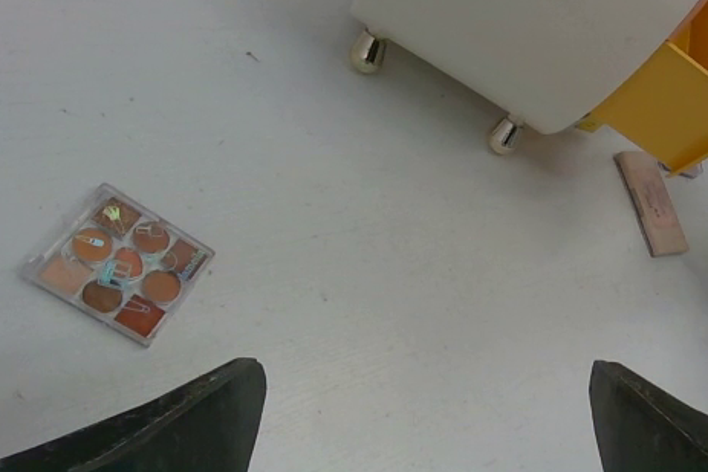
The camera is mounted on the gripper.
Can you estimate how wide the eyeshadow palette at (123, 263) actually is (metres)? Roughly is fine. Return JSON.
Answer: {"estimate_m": 0.07}
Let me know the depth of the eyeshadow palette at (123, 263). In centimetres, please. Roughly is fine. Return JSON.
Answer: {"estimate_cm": 33}
